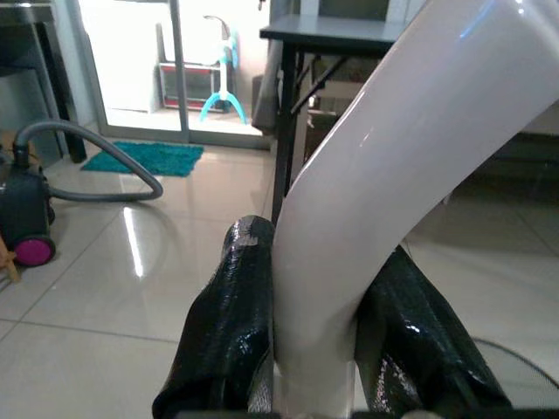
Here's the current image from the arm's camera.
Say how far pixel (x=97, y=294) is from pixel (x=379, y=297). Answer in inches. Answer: 39 inches
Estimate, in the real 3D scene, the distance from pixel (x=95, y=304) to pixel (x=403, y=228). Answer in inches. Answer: 38 inches
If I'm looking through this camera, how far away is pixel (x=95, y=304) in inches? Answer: 34 inches
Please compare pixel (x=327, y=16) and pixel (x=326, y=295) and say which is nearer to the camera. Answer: Pixel (x=326, y=295)
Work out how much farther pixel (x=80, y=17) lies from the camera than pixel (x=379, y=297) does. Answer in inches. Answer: 53 inches
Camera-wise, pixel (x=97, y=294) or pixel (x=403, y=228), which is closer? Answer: Pixel (x=403, y=228)
